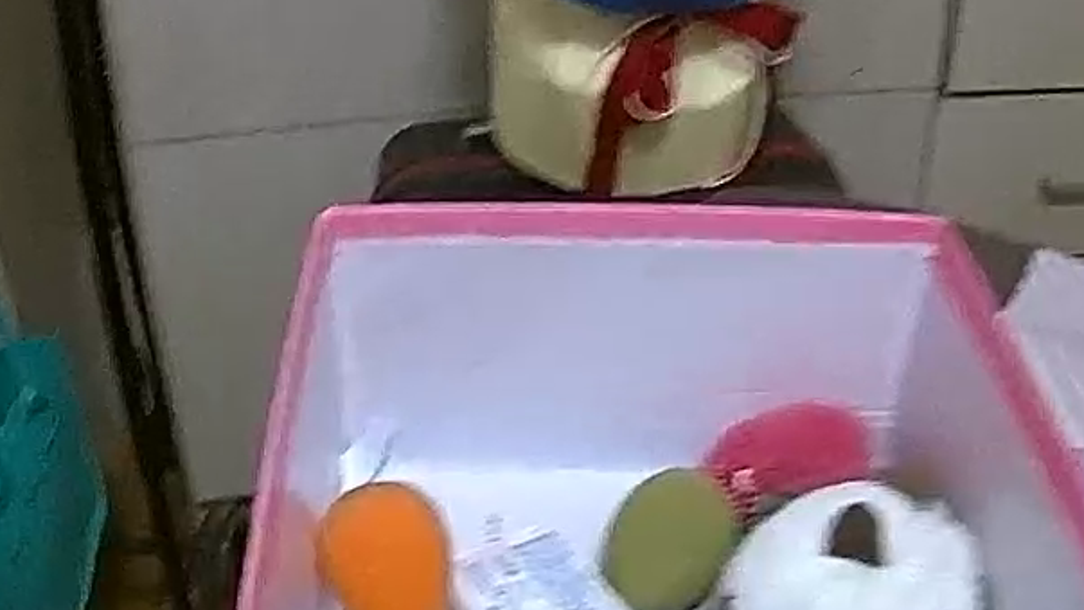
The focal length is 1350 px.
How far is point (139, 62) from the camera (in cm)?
95.7
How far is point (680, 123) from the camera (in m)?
0.88
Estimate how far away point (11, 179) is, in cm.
113.1
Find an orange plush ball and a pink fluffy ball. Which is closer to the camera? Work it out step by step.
Orange plush ball: at (385, 565), depth ~ 38.6 cm
Pink fluffy ball: at (790, 448), depth ~ 44.2 cm
Comparison: 38.6 < 44.2
Answer: orange plush ball
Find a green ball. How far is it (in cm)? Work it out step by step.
Location: (673, 538)
Opposite edges: (618, 597), (724, 491)
Apparent size = sqrt((724 - 618)**2 + (597 - 491)**2) = 150 px
Physical size ~ 4.8 cm
Depth = focal length * physical size / apparent size = 1350 * 4.8 / 150 = 43.2 cm
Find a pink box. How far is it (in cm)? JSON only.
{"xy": [1032, 457], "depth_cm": 36.1}
